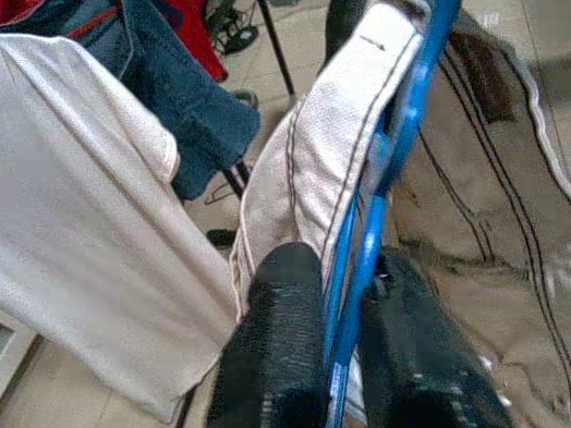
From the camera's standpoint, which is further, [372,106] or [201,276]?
[201,276]

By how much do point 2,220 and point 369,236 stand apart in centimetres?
64.7

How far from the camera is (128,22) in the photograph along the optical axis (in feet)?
2.048

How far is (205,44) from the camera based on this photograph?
87.2 cm

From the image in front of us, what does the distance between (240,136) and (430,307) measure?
0.782 m

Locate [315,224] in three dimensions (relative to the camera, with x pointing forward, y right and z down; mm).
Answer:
(103, 7, 2)

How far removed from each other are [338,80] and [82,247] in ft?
2.149

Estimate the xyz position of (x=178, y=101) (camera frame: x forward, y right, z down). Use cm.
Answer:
(74.1, -17.4, -18.3)

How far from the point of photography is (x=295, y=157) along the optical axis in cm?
11.3

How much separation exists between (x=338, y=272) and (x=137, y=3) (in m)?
0.664

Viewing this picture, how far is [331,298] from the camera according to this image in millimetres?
92

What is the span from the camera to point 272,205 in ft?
0.428

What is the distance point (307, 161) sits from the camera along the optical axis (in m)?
0.108

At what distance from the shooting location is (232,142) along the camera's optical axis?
0.822 meters

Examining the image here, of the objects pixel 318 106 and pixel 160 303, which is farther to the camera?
pixel 160 303

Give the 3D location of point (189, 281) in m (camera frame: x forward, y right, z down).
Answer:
(0.772, -0.165, 0.116)

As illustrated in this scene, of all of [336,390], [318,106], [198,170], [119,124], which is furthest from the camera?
[198,170]

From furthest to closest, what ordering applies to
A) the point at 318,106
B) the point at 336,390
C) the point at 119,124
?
the point at 119,124
the point at 318,106
the point at 336,390

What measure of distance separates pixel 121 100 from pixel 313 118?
1.783ft

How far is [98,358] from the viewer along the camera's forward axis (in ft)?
2.557

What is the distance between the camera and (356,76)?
0.103 meters

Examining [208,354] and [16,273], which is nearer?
[16,273]

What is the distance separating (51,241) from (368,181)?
65.7cm
